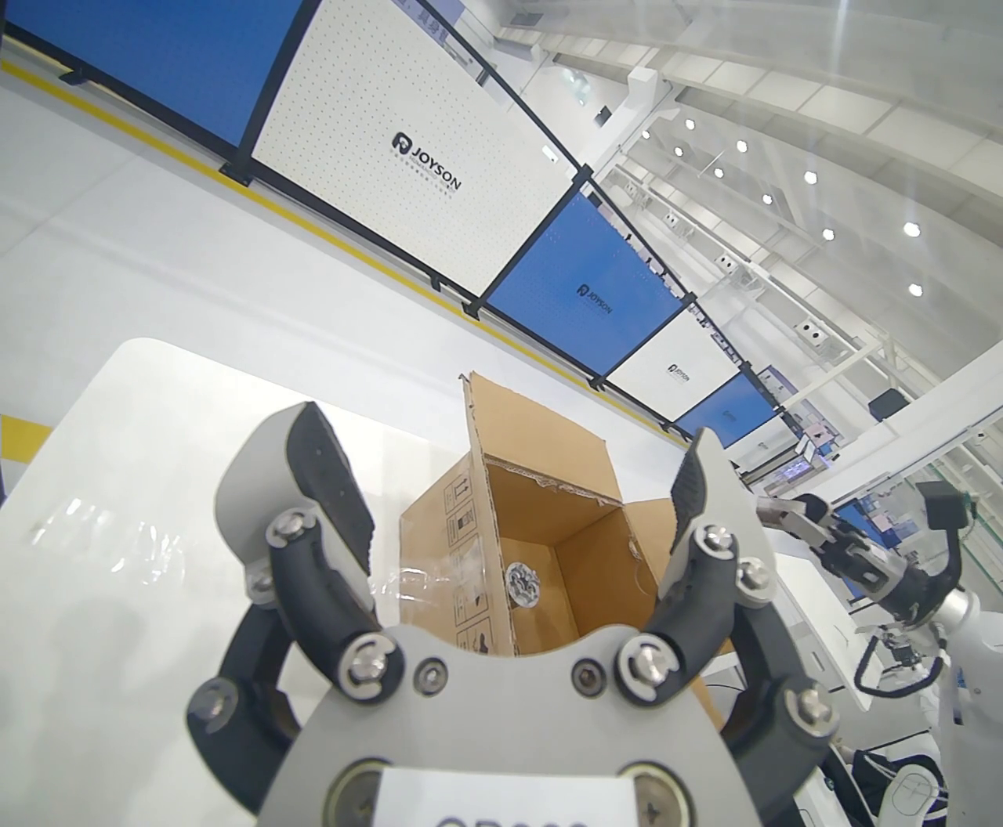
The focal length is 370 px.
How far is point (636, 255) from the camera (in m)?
2.663
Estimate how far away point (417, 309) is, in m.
2.193
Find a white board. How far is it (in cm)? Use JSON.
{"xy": [378, 121], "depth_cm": 178.5}
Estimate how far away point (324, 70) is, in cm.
159.6
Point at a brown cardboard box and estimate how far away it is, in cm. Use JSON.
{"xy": [534, 492], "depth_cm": 51.1}
